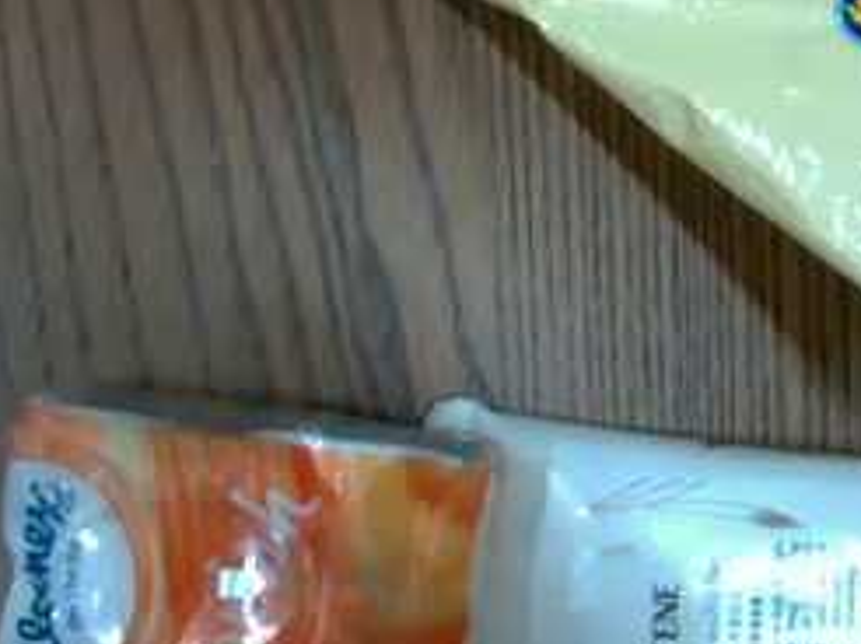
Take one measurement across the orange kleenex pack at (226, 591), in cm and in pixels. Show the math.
Real size ≈ 6.7 cm
Opposite edges: (7, 572), (471, 614)
Apparent size = sqrt((471 - 7)^2 + (614 - 572)^2) = 466 px
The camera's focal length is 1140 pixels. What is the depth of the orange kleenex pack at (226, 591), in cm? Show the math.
Distance from the camera = focal length * real size / apparent size = 1140 * 6.7 / 466 = 16.4 cm
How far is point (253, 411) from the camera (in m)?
0.186
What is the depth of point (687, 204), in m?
0.202
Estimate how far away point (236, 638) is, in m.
0.162
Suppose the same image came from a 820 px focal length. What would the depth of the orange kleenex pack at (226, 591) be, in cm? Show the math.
Distance from the camera = focal length * real size / apparent size = 820 * 6.7 / 466 = 11.8 cm
